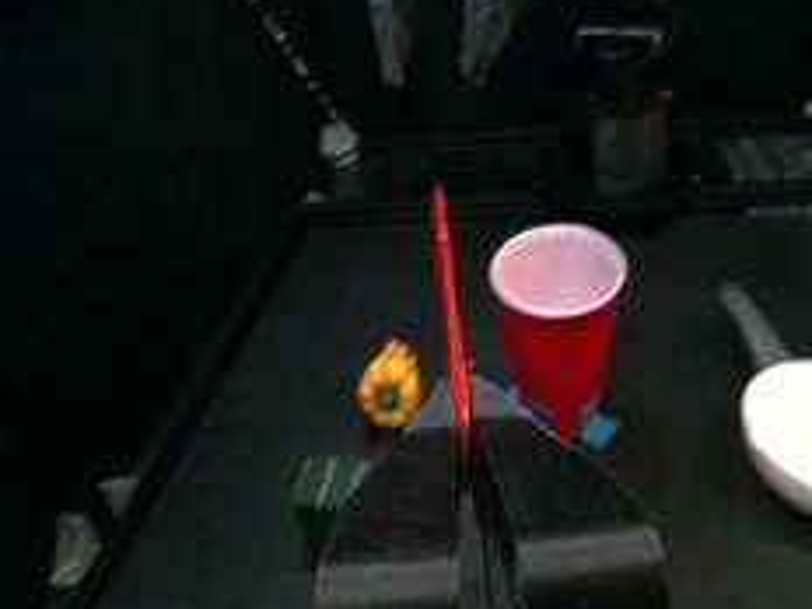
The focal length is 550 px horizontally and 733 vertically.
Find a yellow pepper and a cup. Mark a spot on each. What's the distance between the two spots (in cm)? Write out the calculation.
Yellow pepper: at (390, 386), depth ≈ 45.8 cm
Cup: at (558, 288), depth ≈ 45.2 cm
Difference in the image plane ≈ 15.1 cm
Depth difference = 45.8 - 45.2 = 0.6 cm
Straight-line distance = √(difference in the image plane² + depth difference²) = √(15.1² + 0.6²) = 15.1 cm
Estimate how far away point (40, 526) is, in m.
0.377
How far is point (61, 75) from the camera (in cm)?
39.9
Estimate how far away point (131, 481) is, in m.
0.437
